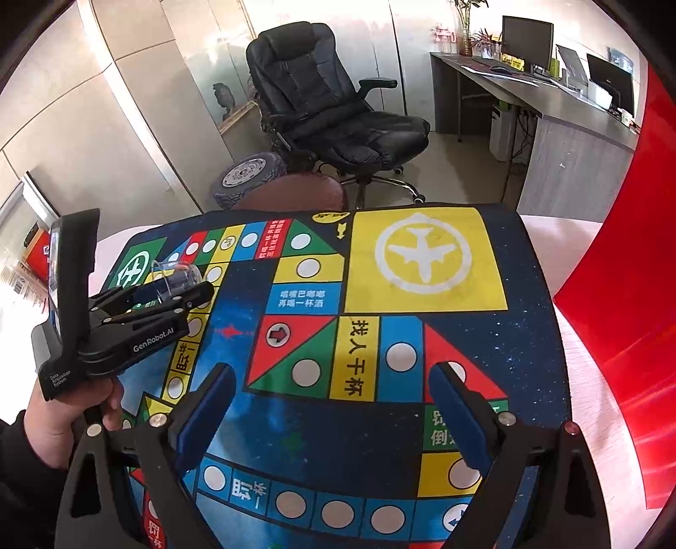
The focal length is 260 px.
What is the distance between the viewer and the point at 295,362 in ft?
0.580

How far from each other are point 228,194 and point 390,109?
5.368 ft

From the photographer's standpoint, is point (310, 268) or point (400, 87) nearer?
point (310, 268)

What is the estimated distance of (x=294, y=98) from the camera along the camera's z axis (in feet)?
3.416

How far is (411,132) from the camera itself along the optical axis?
0.968 metres

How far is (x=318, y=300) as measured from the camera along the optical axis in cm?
20.1

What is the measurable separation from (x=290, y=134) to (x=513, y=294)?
127.3cm

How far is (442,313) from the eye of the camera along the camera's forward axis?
6.72 inches

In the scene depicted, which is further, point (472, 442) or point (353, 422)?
point (353, 422)

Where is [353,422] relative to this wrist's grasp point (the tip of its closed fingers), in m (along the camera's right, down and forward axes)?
(0.012, 0.042, 0.017)

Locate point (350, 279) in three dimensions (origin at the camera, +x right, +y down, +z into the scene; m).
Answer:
(0.014, -0.011, 0.204)

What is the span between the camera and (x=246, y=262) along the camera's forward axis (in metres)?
0.244

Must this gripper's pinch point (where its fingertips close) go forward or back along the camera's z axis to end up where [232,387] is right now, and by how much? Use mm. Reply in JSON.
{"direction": "back", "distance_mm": 21}

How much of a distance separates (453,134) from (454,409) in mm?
2309

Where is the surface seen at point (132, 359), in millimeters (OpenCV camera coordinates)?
(-126, 41, 125)

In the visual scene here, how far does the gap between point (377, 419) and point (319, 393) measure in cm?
4.2

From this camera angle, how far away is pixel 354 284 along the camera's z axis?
0.201m

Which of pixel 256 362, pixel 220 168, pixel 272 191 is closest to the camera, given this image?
pixel 256 362

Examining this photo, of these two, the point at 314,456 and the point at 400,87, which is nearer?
the point at 314,456

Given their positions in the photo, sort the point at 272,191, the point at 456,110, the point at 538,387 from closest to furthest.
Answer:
the point at 538,387, the point at 272,191, the point at 456,110

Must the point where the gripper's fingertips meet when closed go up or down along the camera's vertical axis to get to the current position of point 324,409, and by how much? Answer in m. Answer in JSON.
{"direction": "down", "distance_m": 0.038}

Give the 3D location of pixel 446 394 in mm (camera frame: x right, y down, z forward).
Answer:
(48, 42, 96)

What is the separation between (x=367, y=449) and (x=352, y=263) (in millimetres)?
140

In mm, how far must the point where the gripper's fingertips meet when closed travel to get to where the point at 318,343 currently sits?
53

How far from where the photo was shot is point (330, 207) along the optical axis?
0.533 metres

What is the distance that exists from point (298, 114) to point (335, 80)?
0.500m

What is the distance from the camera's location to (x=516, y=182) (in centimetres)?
125.1
